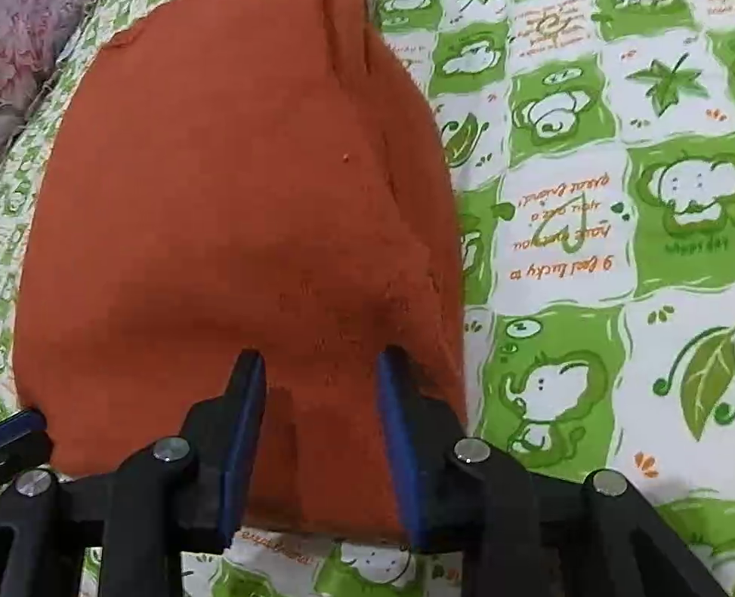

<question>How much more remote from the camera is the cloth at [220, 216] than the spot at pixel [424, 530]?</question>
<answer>Just about 3.2 inches.</answer>
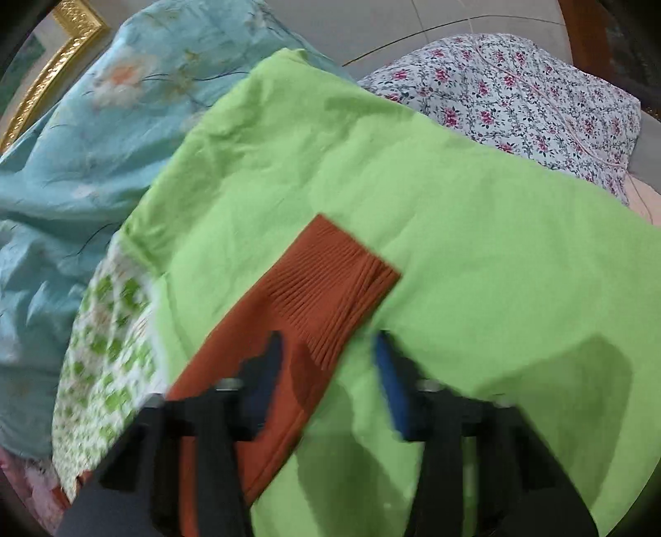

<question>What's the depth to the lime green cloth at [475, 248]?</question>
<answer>I'd say 4.6 inches.</answer>
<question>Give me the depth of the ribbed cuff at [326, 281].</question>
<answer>5.8 inches from the camera.</answer>
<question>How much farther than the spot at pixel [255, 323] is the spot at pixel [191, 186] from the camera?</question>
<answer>The spot at pixel [191, 186] is 3.1 inches farther back.</answer>
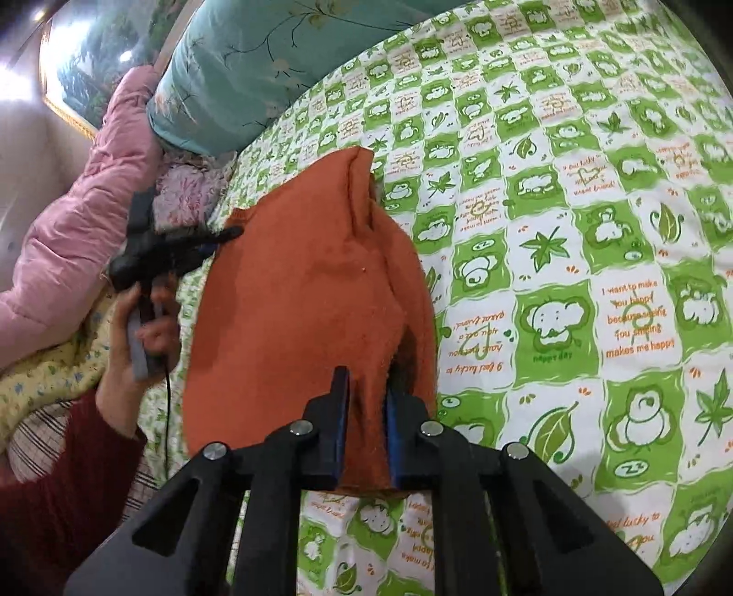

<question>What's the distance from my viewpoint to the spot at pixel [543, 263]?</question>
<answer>4.8 inches or so.</answer>
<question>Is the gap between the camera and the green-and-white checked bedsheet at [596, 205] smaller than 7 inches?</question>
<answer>yes</answer>
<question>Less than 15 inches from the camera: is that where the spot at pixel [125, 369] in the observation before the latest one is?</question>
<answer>yes</answer>
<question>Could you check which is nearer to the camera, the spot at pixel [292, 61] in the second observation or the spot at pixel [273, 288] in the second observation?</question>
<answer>That's the spot at pixel [273, 288] in the second observation.</answer>
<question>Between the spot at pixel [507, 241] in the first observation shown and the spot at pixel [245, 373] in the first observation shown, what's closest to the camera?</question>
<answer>The spot at pixel [245, 373] in the first observation shown is the nearer one.</answer>
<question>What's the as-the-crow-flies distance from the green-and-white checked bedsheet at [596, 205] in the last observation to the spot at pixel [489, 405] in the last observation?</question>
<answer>Close to 4.8 inches.</answer>
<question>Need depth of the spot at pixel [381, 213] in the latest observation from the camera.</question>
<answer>I'd estimate 7.5 inches.</answer>
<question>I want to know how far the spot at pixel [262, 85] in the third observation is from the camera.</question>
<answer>Roughly 15.4 inches from the viewpoint.</answer>
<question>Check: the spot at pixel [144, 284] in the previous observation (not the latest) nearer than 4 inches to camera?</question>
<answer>no</answer>
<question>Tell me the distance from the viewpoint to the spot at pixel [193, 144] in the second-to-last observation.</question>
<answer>About 8.6 inches.</answer>
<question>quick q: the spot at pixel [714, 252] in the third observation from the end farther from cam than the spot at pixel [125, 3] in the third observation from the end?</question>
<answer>no</answer>
